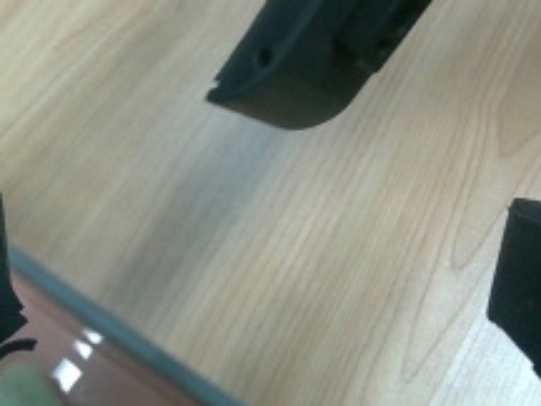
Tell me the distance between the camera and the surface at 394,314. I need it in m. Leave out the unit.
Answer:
0.222
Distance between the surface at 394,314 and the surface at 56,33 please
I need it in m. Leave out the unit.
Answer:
0.225
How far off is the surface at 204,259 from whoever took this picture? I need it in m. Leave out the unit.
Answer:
0.231
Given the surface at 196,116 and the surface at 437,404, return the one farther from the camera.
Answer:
surface at 196,116
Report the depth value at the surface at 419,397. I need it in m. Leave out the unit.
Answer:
0.209
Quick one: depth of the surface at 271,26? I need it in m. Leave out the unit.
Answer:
0.080
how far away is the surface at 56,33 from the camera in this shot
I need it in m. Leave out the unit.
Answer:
0.286
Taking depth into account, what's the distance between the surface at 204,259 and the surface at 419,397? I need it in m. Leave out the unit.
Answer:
0.098
